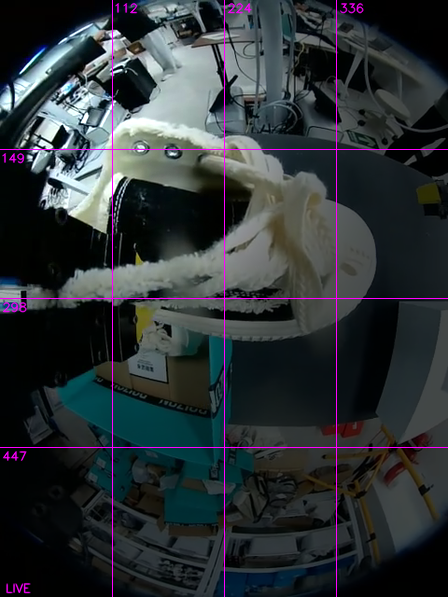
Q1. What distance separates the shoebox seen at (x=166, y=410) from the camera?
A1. 37.6 cm

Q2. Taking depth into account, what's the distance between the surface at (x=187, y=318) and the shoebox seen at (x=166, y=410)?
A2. 37.5 cm

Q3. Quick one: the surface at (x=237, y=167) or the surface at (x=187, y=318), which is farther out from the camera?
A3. the surface at (x=187, y=318)

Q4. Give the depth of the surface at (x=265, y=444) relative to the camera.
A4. 113.4 cm

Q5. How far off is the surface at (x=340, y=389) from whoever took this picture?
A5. 35.2 cm

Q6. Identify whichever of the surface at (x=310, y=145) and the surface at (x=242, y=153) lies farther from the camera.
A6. the surface at (x=310, y=145)

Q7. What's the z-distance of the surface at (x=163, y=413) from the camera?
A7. 36.6 cm

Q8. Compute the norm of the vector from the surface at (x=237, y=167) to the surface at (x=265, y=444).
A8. 156.8 cm

